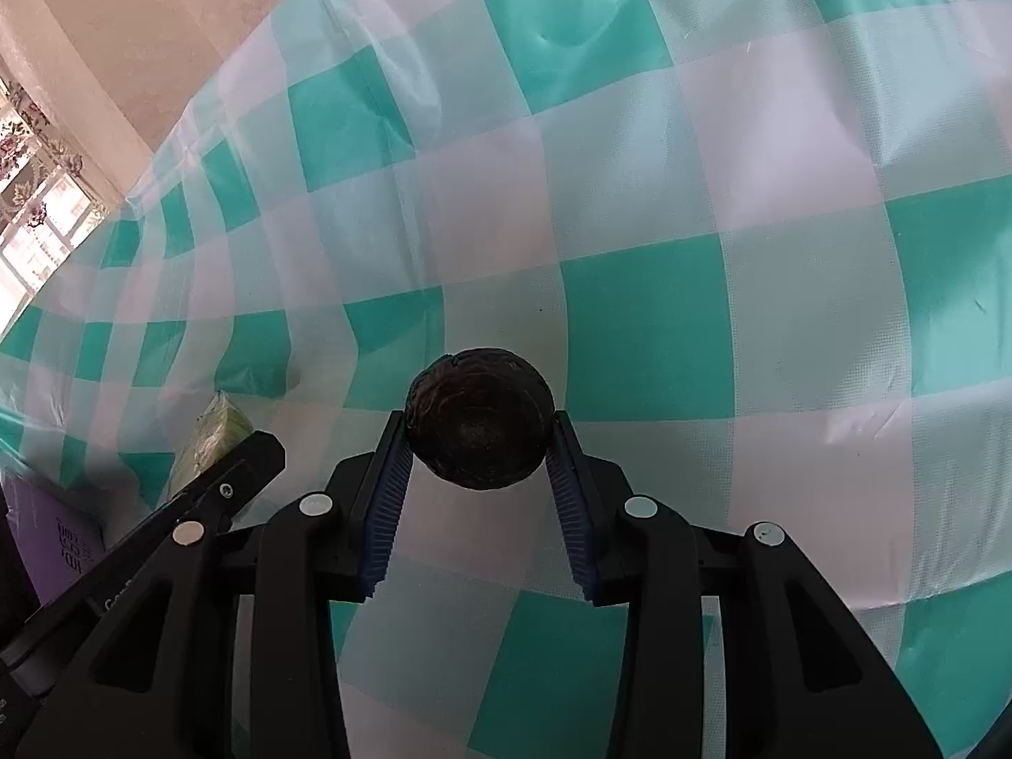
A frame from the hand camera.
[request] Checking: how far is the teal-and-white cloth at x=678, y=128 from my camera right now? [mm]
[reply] 119
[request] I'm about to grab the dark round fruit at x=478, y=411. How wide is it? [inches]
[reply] 1.5
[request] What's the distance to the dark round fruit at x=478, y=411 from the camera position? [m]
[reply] 0.108
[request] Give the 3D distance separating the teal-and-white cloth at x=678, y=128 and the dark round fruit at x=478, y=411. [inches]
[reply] 4.2
